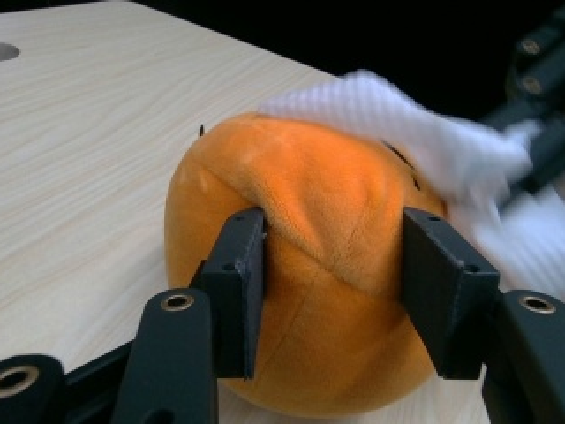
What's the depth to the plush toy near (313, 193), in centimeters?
9.7 cm
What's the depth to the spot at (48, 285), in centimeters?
18.8 cm
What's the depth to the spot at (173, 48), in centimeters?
44.5 cm
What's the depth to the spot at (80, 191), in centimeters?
24.1 cm
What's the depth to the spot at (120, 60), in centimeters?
39.4 cm
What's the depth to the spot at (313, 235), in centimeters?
9.4 cm
